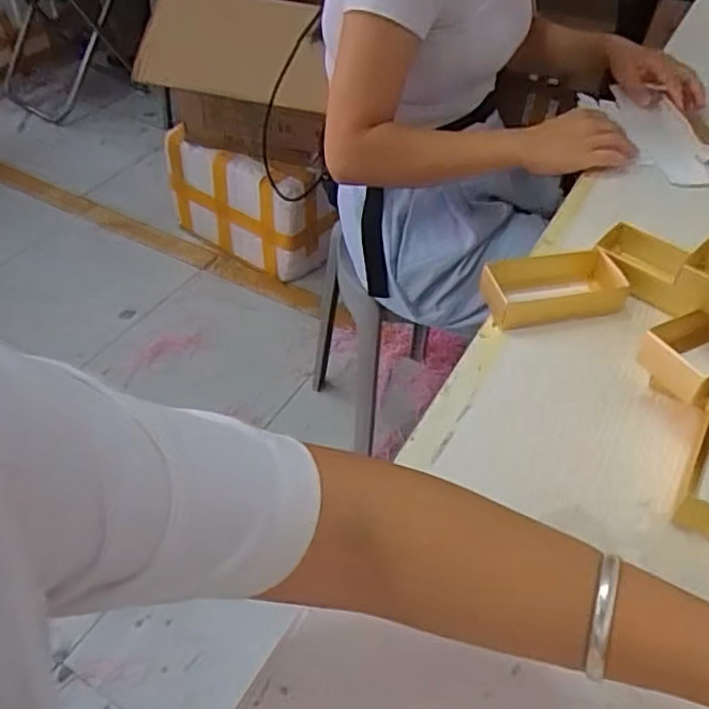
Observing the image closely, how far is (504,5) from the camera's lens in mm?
800

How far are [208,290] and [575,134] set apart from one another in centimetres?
120.7

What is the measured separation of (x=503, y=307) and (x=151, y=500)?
385 mm

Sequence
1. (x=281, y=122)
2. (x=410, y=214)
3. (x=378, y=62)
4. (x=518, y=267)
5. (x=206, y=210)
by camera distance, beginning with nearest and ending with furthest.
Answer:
(x=518, y=267)
(x=378, y=62)
(x=410, y=214)
(x=281, y=122)
(x=206, y=210)

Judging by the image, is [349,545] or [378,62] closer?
[349,545]

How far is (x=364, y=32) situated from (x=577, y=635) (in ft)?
2.131

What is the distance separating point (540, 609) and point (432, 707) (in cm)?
10.9

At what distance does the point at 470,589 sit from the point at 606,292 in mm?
358

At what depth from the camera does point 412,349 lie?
1.546 m

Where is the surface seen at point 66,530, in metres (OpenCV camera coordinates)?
(-0.104, 0.064, 0.240)

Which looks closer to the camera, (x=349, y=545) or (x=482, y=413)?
(x=349, y=545)

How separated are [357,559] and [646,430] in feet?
0.983

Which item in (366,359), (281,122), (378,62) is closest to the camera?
(378,62)

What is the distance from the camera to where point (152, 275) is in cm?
180.9

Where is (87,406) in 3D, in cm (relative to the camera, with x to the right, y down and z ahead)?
(-10.1, 2.0, 24.9)

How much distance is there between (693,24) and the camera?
4.508 ft

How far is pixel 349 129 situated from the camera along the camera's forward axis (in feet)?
2.467

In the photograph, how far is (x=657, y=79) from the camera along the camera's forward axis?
0.874 metres

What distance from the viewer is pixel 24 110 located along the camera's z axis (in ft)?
7.693

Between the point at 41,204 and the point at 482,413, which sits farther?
the point at 41,204

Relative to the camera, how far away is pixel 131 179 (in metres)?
2.225

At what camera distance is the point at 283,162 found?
1593 millimetres

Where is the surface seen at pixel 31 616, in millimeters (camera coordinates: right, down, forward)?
(-115, 93, 235)
